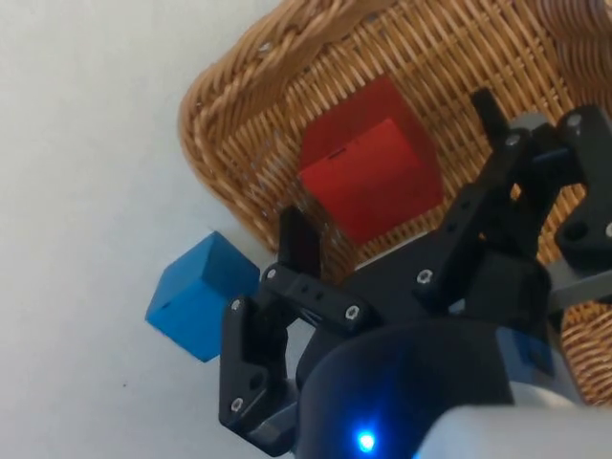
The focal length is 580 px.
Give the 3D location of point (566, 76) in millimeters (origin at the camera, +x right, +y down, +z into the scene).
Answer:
(125, -79, 284)

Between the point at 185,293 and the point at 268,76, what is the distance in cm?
13.9

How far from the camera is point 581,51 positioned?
259mm

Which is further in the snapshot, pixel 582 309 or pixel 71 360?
pixel 71 360

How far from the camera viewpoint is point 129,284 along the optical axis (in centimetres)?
39.3

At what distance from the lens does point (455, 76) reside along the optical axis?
0.935ft

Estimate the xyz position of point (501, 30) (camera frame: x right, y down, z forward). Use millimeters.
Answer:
(90, -98, 274)

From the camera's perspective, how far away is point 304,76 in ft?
0.947

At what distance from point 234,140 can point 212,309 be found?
10.7 centimetres

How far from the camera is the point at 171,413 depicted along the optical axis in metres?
0.471

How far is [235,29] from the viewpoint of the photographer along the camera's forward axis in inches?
11.45

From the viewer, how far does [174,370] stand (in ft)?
1.449

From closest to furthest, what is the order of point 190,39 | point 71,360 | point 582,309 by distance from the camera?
point 190,39, point 582,309, point 71,360

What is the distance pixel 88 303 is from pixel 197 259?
0.107 meters

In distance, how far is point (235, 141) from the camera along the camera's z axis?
11.03 inches

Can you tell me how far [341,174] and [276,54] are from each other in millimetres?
58

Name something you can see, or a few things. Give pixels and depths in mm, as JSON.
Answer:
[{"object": "red block", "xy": [368, 168], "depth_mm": 254}, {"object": "basket floor", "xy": [239, 124], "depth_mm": 281}]

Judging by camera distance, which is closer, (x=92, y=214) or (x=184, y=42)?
(x=184, y=42)
